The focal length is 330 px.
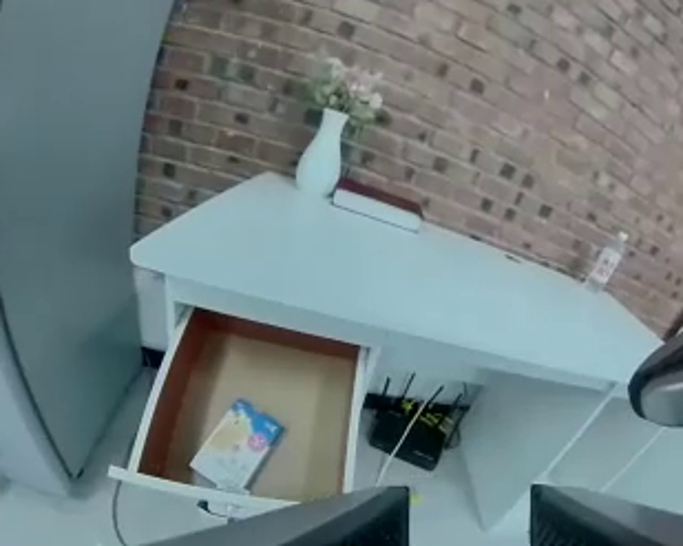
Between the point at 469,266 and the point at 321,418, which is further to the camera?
the point at 469,266

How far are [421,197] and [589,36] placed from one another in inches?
28.80

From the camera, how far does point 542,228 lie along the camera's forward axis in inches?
39.15

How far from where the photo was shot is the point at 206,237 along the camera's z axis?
54.4cm

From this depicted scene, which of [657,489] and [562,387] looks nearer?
[562,387]

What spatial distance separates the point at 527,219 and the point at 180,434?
1.08 meters

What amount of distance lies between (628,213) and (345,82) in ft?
3.46

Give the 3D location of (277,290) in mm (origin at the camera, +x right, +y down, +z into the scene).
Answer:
(-84, 22, 464)

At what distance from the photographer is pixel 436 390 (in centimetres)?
118.3

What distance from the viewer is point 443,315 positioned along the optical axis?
0.52 m

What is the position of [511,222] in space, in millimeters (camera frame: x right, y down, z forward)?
(539, -185, 1000)

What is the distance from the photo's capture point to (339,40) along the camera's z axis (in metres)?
0.86

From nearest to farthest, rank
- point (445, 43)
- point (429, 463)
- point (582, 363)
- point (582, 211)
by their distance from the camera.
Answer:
point (582, 363) → point (445, 43) → point (582, 211) → point (429, 463)

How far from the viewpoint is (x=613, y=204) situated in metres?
0.92

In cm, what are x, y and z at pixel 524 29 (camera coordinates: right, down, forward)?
(44.5, -72.3, 76.9)

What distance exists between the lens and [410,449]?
1092 millimetres

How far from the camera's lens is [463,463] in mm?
1096

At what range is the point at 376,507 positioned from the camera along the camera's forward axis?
0.257 feet

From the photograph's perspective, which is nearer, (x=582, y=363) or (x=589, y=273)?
(x=582, y=363)

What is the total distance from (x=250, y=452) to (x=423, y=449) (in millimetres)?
807

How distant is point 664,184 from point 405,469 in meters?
1.47

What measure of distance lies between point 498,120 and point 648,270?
927 millimetres

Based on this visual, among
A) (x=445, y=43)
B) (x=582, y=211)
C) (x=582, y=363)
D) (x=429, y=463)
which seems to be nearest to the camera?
(x=582, y=363)
